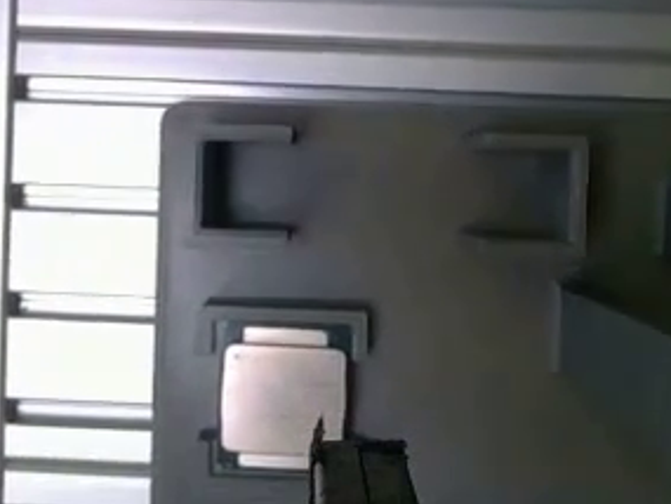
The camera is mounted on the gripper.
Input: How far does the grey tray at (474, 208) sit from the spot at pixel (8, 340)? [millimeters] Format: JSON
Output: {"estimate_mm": 176}
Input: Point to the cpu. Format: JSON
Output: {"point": [286, 401]}
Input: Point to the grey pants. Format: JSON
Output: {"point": null}
